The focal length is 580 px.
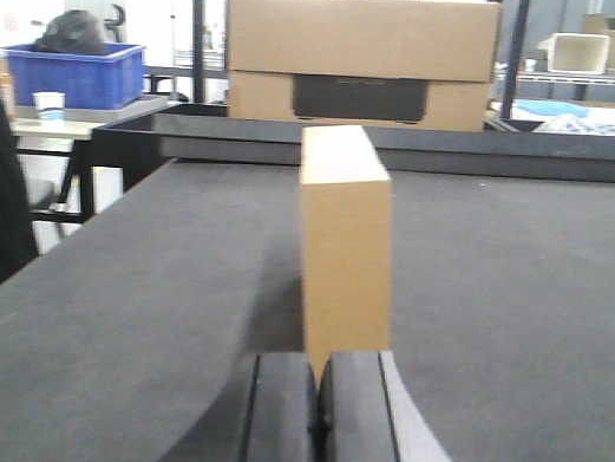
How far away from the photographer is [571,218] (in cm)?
82.7

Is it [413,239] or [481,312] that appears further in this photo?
[413,239]

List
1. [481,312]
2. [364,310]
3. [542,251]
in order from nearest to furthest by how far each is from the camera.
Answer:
1. [364,310]
2. [481,312]
3. [542,251]

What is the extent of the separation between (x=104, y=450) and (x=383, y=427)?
0.304 meters

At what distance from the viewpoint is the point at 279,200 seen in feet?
2.776

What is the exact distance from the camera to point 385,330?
0.360 meters

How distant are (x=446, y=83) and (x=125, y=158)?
834 millimetres

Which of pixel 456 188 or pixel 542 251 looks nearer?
pixel 542 251

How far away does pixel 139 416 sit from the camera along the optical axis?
0.377 m

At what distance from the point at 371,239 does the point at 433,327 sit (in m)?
0.192

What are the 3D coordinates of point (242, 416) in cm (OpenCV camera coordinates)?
(-1.0, 2.9, 9.4)

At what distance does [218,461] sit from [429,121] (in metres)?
1.023

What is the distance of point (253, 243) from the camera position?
2.221 feet

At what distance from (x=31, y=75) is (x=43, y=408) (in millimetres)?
1469

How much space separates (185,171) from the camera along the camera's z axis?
1.003 meters

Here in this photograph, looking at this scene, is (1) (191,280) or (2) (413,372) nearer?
(2) (413,372)

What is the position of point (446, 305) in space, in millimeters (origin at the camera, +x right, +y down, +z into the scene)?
(129, 69, 542)

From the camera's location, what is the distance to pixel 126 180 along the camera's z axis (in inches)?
58.61

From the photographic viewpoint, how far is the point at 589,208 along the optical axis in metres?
0.870

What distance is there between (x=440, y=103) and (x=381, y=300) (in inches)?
30.10

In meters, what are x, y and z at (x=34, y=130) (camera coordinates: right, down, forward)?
(-0.697, -0.257, 1.506)

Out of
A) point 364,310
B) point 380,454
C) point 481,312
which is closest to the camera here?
point 380,454

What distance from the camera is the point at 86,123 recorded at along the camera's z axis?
5.111ft
